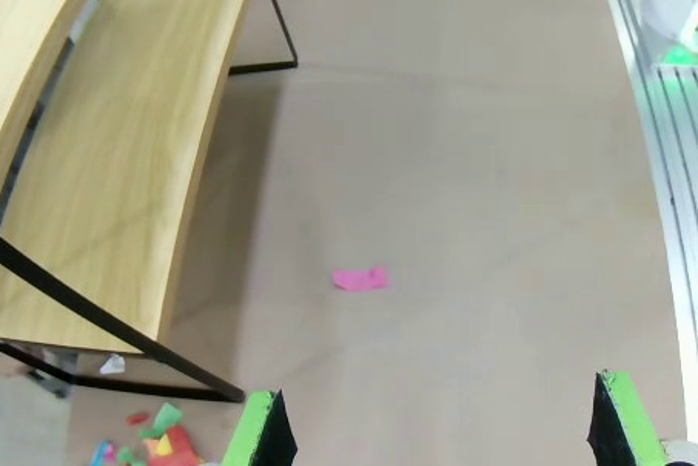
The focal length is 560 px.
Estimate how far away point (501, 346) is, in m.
0.48
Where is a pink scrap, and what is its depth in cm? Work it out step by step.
Location: (359, 278)
Edge pixels: (333, 282), (387, 278)
Apparent size = √((387 − 333)² + (282 − 278)²) = 54 px
True size ≈ 5.1 cm
Distance from the camera = focal length × true size / apparent size = 560 × 5.1 / 54 = 52.9 cm
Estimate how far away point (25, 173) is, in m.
0.43
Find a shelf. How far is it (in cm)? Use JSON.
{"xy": [73, 111], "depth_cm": 45.5}
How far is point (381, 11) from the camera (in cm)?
69.1
